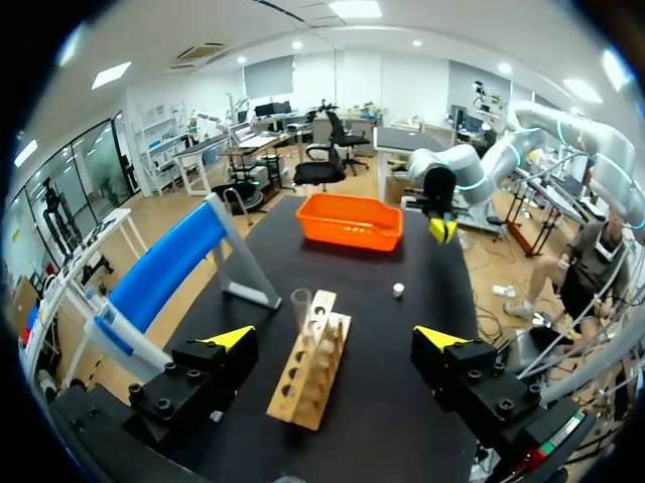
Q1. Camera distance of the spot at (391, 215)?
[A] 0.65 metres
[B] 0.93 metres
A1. A

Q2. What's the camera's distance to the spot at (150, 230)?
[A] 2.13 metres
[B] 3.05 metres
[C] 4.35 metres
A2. A

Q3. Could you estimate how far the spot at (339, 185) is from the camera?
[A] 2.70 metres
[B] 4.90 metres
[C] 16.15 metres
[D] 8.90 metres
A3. A

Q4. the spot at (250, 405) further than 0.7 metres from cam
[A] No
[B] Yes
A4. A

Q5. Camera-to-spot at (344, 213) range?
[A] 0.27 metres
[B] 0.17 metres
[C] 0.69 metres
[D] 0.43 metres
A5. C

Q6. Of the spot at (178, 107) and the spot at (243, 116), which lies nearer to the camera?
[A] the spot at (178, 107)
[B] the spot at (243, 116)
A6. A

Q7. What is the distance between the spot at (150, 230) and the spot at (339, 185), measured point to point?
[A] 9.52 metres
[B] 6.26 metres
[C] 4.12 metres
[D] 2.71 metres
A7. D

